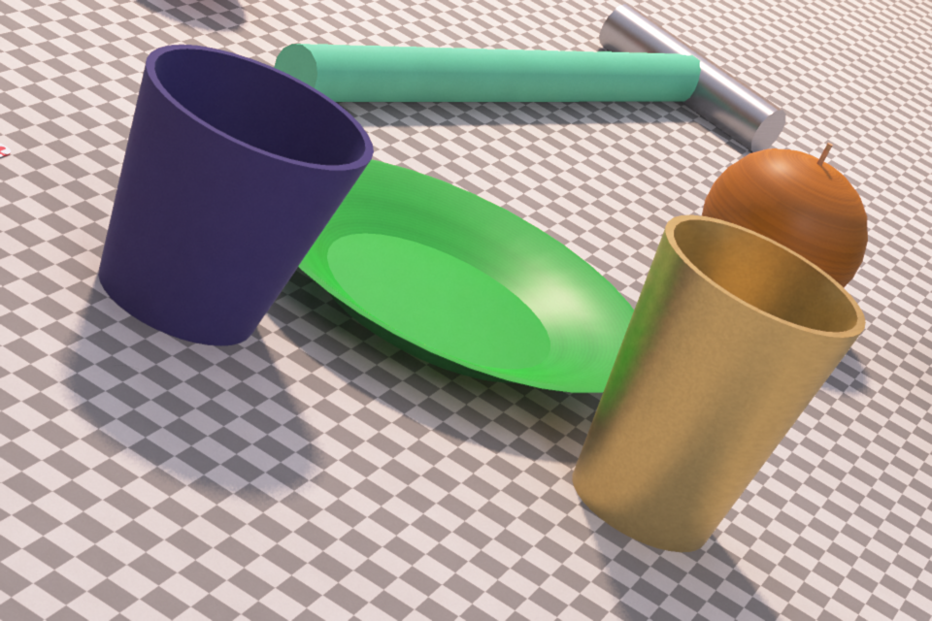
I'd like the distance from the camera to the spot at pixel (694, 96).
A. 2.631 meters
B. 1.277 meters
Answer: B
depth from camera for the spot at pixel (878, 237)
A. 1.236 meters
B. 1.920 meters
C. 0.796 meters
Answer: A
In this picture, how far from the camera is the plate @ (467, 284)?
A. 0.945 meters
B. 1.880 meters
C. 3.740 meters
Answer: A
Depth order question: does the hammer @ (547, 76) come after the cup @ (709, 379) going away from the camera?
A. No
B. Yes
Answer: B
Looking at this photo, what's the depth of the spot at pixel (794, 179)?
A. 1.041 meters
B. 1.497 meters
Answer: A
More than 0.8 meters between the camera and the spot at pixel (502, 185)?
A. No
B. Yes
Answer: B
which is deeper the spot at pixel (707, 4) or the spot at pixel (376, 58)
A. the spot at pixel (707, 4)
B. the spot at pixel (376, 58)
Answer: A
